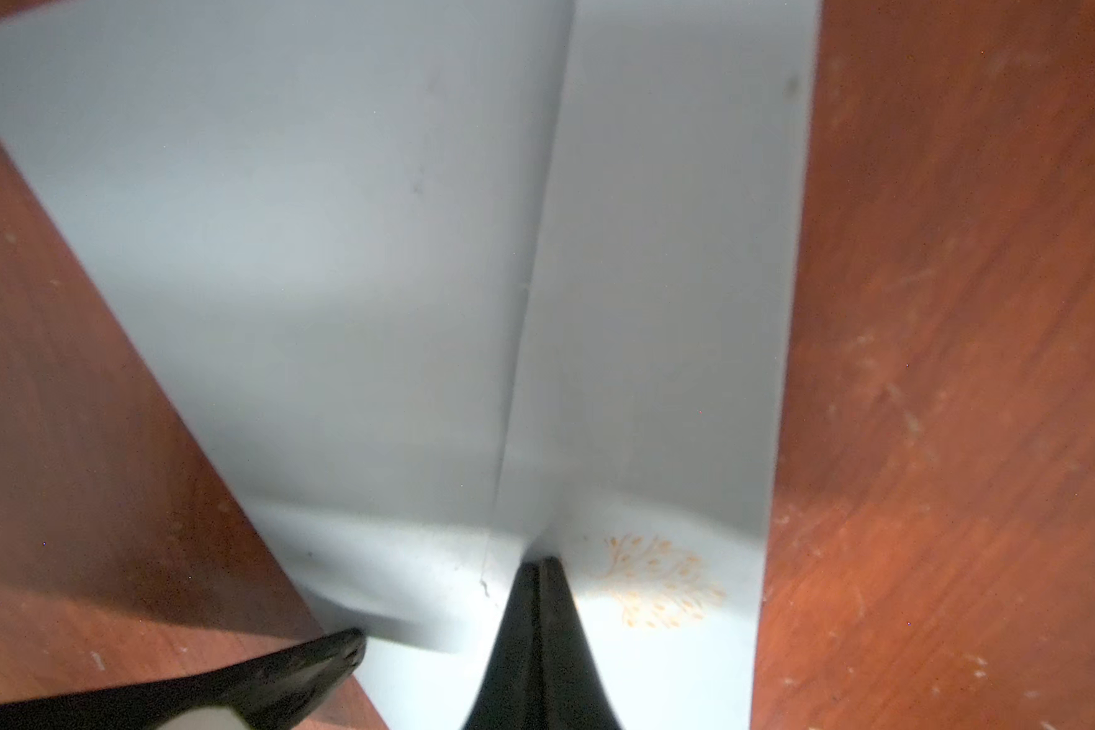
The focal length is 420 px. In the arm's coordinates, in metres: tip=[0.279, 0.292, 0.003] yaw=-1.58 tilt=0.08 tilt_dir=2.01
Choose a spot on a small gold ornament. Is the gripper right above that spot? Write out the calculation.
Small gold ornament: pixel (660, 587)
Where the gripper would land: (533, 586)
Gap right in the picture ≈ 0.027 m
Gap up in the picture ≈ 0.005 m
Picture right, in the arm's axes = (cos(yaw), sin(yaw)) = (cos(-1.58), sin(-1.58)) = (-0.009, -1.000)
Picture up, in the arm's axes = (-sin(yaw), cos(yaw)) = (1.000, -0.009)
Move = gap right · picture right + gap up · picture up = 0.027 · (-0.009, -1.000) + 0.005 · (1.000, -0.009) = (0.005, -0.027) m
Goal = tip + move = (0.279, 0.292) + (0.005, -0.027) = (0.284, 0.265) m
Distance to move = √(0.005² + (-0.027)²) = 0.027 m
Lined up (within 0.02 m)? 0.027 ≥ 0.02, so no
